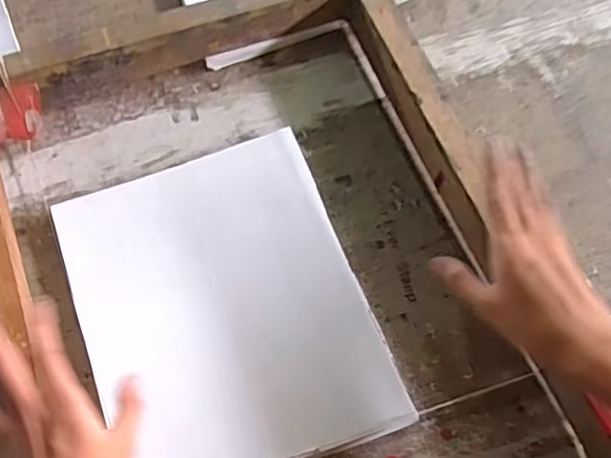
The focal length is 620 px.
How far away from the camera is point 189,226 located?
0.52 m

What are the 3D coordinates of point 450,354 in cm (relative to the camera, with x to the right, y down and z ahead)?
(10.9, 10.0, 49.0)

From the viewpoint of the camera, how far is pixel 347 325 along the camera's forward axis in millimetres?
483

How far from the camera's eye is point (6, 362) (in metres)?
0.34

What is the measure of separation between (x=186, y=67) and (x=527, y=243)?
1.178 feet

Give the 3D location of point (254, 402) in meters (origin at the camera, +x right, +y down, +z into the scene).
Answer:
(-0.039, 0.131, 0.453)

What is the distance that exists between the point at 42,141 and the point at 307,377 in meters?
0.32

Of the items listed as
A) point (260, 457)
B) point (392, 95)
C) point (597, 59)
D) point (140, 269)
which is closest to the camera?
point (260, 457)

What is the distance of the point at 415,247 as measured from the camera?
536 millimetres

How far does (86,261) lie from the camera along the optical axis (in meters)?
0.49

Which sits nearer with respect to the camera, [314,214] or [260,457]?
[260,457]

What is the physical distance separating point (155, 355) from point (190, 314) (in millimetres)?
44

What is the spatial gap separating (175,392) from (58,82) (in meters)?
0.30

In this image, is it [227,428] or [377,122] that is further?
[377,122]

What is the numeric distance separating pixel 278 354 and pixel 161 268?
12.1cm

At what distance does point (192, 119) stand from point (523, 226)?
30.6cm

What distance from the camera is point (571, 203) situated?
57.6cm

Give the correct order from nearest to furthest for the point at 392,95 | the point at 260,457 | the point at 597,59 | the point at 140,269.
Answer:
the point at 260,457, the point at 140,269, the point at 392,95, the point at 597,59

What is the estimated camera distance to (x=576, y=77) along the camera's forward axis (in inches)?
25.19

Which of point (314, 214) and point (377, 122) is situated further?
point (377, 122)

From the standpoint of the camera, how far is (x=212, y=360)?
470mm

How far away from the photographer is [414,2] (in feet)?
2.22

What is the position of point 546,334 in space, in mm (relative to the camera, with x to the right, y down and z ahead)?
(145, 68, 403)
